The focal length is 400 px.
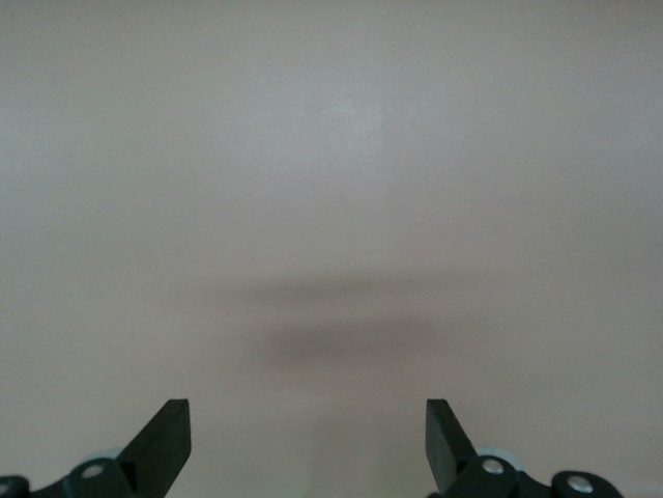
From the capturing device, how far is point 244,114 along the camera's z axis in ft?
1.85

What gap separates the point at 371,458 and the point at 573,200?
506mm

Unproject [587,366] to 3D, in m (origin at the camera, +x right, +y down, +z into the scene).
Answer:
(0.393, 0.176, 0.618)

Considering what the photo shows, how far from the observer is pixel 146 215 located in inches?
23.36

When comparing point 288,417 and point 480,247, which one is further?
point 288,417

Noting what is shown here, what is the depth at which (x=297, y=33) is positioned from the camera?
0.55 m

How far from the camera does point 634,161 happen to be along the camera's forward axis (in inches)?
22.19

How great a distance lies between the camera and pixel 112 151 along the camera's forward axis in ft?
1.90

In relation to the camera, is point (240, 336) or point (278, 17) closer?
point (278, 17)

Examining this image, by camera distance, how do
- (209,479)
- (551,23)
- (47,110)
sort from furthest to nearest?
(209,479) → (47,110) → (551,23)

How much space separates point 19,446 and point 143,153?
53.5cm

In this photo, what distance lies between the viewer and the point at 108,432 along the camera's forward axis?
65.7 cm

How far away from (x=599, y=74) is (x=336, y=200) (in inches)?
15.75

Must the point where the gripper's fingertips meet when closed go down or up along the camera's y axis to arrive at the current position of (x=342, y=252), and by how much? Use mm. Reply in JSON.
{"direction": "up", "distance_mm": 64}

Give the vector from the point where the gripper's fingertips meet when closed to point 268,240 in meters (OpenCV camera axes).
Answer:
(-0.087, -0.082, 0.431)

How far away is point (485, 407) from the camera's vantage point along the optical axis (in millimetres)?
634

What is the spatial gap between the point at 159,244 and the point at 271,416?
32.4 cm

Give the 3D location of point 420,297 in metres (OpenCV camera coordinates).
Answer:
(0.129, 0.066, 0.605)

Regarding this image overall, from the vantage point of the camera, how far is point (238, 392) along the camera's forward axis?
639 mm

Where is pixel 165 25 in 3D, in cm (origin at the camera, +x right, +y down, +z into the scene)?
(-23.3, -31.3, 54.7)

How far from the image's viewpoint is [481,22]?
0.54 metres

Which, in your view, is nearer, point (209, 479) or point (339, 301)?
point (339, 301)

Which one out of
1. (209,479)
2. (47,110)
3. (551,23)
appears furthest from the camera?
(209,479)

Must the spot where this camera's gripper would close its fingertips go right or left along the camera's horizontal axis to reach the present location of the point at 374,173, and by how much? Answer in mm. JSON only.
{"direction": "right", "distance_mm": 67}

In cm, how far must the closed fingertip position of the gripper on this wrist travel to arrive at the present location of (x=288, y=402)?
51.1

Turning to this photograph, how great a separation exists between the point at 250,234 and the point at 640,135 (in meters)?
0.57

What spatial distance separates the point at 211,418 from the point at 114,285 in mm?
261
